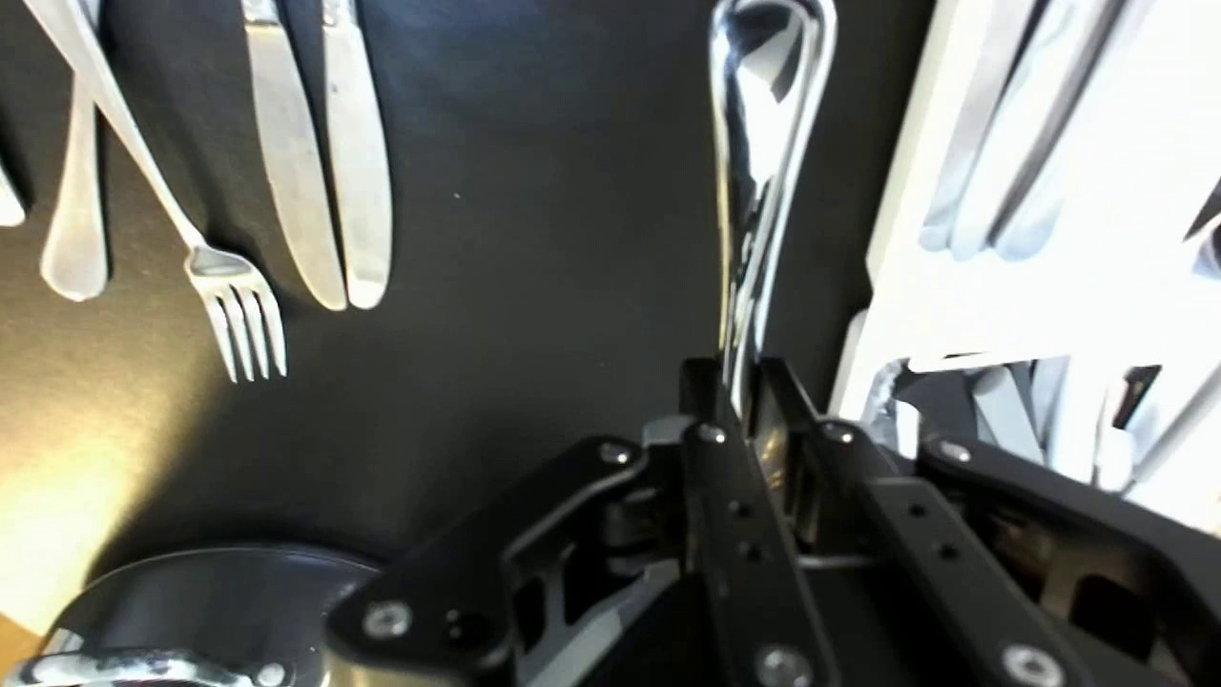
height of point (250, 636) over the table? About 5.6 cm
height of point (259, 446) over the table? About 0.0 cm
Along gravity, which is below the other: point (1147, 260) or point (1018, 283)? Point (1018, 283)
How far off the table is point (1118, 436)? About 1.7 cm
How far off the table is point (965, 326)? About 3.5 cm
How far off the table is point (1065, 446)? About 2.4 cm
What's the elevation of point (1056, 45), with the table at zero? About 1.8 cm
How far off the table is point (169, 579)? About 2.3 cm
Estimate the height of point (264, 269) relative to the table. About 0.0 cm
